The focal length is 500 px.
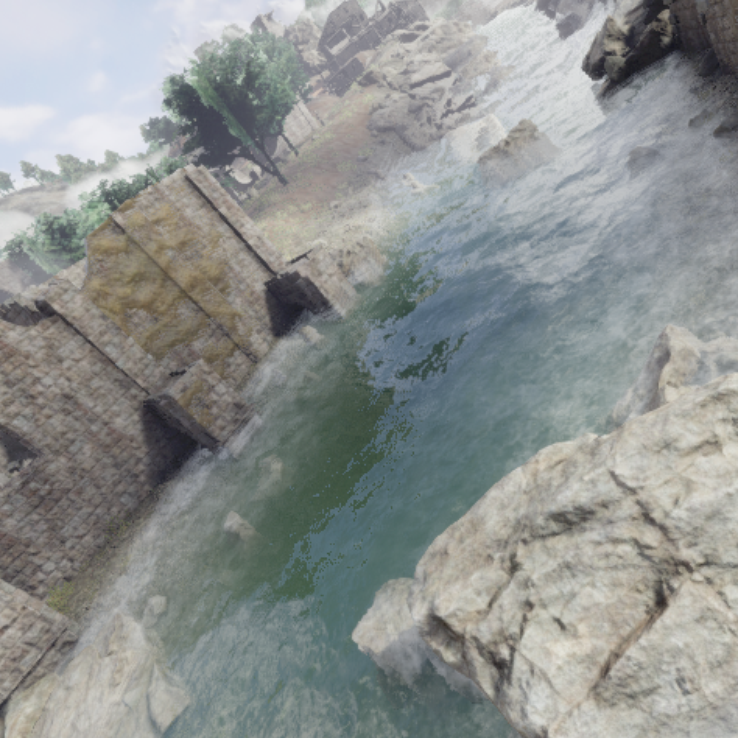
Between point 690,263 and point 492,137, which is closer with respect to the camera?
point 690,263

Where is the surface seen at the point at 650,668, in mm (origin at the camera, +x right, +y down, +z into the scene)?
(3429, 3640, 5832)

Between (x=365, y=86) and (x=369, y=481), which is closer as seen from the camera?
(x=369, y=481)

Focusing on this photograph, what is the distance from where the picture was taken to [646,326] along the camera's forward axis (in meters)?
12.1

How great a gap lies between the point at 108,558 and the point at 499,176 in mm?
25877

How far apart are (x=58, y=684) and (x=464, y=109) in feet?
175

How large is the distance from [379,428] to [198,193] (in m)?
17.3

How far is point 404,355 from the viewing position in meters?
20.9

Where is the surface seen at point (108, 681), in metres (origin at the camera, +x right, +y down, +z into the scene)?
(-7.04, 8.53, 14.70)

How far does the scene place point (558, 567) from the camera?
6.67 meters

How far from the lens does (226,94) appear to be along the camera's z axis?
4452 centimetres

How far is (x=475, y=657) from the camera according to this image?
6933 mm

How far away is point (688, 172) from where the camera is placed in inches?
570

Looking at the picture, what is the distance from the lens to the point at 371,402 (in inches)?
776

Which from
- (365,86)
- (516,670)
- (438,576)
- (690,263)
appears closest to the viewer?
(516,670)

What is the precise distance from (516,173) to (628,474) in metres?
24.0

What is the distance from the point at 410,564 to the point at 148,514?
13.3 metres

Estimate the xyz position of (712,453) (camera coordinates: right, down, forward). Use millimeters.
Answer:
(4578, 1127, 6227)

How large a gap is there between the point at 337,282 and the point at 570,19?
39223 millimetres

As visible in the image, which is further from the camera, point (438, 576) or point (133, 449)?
point (133, 449)

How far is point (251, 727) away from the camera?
12.2 m

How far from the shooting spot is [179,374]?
23.5m

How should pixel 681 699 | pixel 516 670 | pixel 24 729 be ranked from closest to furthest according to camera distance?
pixel 681 699
pixel 516 670
pixel 24 729
